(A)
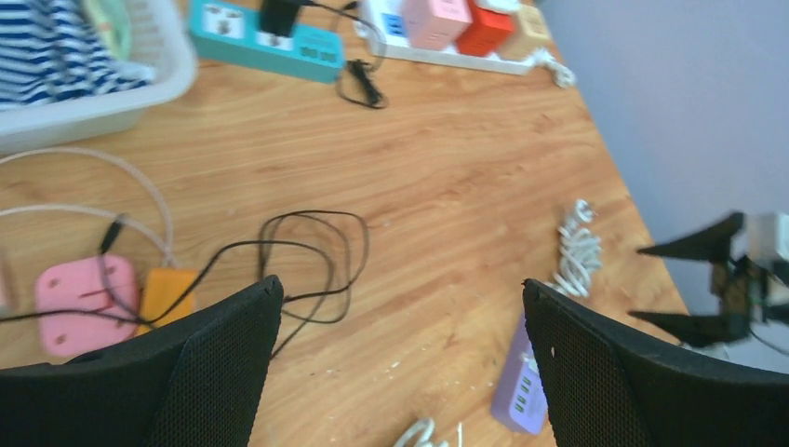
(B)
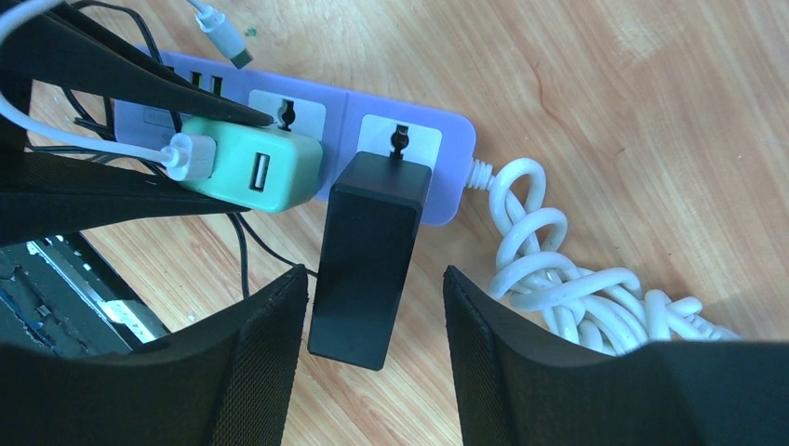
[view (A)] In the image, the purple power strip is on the right.
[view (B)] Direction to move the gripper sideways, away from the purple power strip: right.
